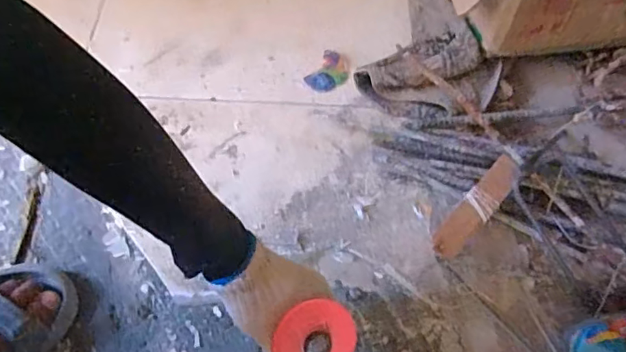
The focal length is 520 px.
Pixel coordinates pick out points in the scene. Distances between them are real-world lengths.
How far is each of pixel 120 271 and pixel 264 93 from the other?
31.6 cm

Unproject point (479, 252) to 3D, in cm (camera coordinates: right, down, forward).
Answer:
(19.3, 8.9, 60.6)

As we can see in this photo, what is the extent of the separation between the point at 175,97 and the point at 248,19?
0.20 m

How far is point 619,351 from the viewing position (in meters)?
0.47

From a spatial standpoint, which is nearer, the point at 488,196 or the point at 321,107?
the point at 488,196

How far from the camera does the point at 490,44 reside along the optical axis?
2.496ft

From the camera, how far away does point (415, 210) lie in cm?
66.4

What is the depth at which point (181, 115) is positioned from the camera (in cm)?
73.3

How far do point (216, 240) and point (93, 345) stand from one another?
240 mm

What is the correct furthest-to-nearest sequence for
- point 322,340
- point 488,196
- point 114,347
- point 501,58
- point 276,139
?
point 501,58, point 276,139, point 488,196, point 114,347, point 322,340

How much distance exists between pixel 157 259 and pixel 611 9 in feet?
2.30

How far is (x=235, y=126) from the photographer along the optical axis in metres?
0.73

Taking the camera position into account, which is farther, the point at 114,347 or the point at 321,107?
the point at 321,107

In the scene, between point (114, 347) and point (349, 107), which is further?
point (349, 107)

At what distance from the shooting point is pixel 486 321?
0.59m

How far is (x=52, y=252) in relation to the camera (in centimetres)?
62.7

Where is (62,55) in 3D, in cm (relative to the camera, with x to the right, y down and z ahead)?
(-15.8, -7.6, 32.1)

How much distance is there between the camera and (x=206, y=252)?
44.4 centimetres

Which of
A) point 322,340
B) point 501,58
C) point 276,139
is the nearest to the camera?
point 322,340

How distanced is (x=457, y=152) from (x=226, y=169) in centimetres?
30.9

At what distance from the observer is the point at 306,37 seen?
2.662 feet

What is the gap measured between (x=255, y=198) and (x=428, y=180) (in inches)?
8.90

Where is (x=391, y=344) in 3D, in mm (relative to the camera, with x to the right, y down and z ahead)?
(88, 188, 588)
